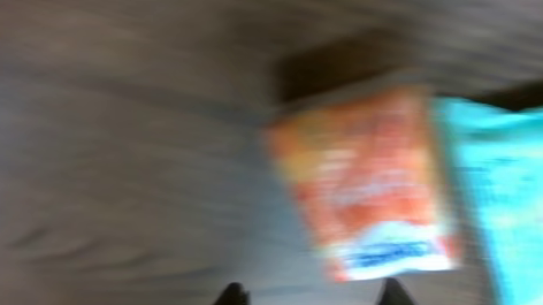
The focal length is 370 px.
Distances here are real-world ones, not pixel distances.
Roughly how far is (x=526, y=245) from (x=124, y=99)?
168 mm

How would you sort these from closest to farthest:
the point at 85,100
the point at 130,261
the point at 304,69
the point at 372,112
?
the point at 372,112
the point at 304,69
the point at 85,100
the point at 130,261

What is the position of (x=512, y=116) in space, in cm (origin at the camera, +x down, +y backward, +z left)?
(-1.3, -12.7, -8.6)

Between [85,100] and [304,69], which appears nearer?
[304,69]

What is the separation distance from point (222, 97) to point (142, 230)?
0.086 metres

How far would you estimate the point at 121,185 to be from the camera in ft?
0.590

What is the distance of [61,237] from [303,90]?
6.06 inches

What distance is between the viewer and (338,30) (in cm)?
13.0

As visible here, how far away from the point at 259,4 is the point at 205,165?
0.232 feet

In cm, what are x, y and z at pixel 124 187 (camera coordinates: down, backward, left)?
(1.6, -18.0, 6.8)

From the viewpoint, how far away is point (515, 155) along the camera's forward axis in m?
0.123

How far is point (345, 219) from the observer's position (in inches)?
5.19

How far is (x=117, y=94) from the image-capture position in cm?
15.8

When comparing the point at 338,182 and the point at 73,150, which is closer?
the point at 338,182

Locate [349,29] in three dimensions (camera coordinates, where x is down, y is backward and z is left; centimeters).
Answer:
(-4.2, -12.9, -2.7)

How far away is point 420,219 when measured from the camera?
12.6 cm

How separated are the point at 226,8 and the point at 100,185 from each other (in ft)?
0.342

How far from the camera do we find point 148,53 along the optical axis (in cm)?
14.8

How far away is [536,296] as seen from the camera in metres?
0.140

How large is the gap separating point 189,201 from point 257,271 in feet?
0.164

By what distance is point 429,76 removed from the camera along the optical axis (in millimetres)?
131

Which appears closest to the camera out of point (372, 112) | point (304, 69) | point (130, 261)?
point (372, 112)

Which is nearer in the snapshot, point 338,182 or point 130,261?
point 338,182
